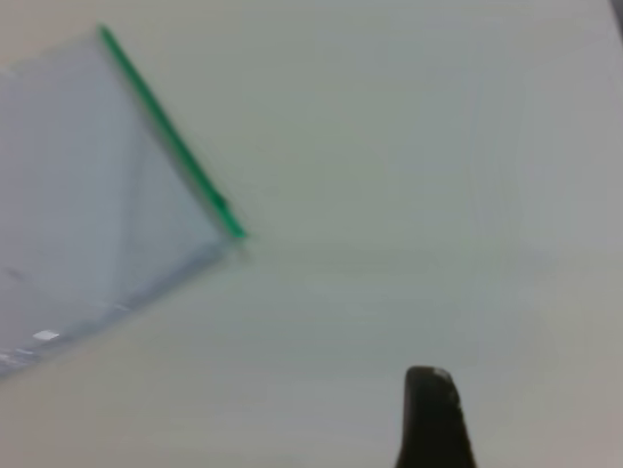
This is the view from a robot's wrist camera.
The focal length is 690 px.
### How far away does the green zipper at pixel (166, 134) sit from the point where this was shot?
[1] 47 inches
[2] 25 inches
2

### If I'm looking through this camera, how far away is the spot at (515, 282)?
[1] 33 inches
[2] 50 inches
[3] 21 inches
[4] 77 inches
3

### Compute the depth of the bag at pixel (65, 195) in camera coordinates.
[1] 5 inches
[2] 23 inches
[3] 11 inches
2

